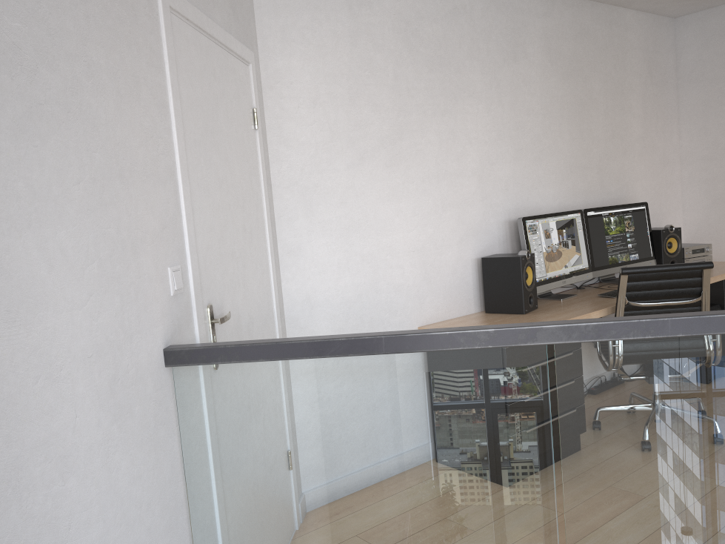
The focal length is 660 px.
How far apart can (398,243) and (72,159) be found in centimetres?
226

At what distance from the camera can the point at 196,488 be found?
1.81 metres

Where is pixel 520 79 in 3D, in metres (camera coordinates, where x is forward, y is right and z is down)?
(4.08, 0.99, -1.20)

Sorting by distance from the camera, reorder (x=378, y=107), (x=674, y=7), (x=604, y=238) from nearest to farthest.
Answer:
(x=378, y=107), (x=604, y=238), (x=674, y=7)

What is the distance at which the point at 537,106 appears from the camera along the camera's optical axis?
4.18 metres

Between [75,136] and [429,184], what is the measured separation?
244 cm

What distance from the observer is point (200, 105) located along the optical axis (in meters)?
2.16

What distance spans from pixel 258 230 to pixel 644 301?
7.01 feet

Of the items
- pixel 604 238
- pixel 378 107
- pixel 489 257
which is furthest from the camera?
pixel 604 238

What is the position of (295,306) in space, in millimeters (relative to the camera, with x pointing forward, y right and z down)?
(3102, -318, 162)

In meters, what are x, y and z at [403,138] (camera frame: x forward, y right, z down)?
(3.50, 0.22, -0.71)

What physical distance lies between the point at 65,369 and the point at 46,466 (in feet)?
0.61

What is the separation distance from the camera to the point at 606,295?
402cm

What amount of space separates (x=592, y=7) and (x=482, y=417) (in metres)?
3.82

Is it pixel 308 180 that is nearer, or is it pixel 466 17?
pixel 308 180

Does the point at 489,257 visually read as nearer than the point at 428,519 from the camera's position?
No

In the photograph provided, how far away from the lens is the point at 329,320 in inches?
127

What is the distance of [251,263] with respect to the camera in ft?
8.54

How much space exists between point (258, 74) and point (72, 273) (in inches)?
71.3

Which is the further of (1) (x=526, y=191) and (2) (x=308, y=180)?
(1) (x=526, y=191)

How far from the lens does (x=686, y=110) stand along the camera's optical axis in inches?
207

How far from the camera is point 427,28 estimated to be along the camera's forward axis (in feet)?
11.8

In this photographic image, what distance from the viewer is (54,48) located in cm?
135
